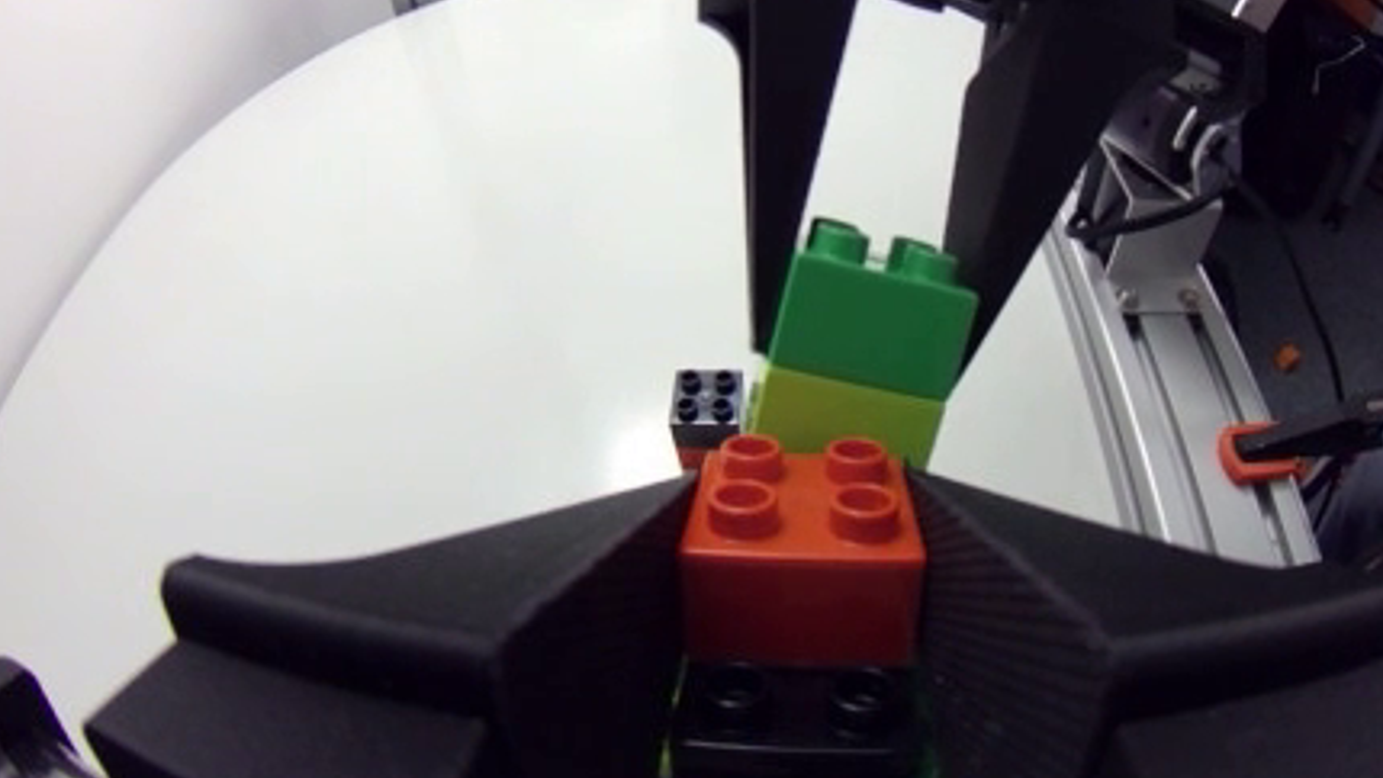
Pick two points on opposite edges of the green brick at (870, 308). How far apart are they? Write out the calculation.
Physical size ≈ 3.0 cm
Edges: (785, 287), (966, 332)
Size in pixels = √((966 − 785)² + (332 − 287)²) = 187 px
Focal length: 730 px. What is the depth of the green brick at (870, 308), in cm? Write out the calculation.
Distance = focal length × physical size ÷ size in pixels = 730 × 3.0 ÷ 187 = 11.7 cm
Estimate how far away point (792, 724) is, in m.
0.079
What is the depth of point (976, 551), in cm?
6.7
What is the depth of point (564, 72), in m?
0.630
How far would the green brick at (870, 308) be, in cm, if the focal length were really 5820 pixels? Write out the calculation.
Distance = focal length × physical size ÷ size in pixels = 5820 × 3.0 ÷ 187 = 93.4 cm
